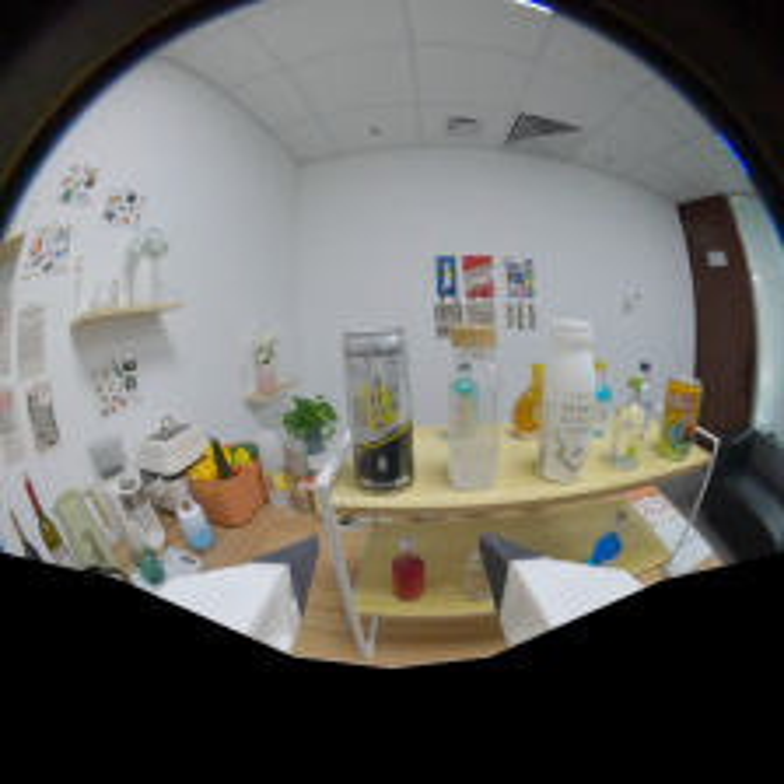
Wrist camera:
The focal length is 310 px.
object width the silver can ... 0.05 m
measured depth of the silver can ... 0.23 m
the potted green plant at <313, 421> vs the small amber bottle at <526, 414> farther ... the potted green plant
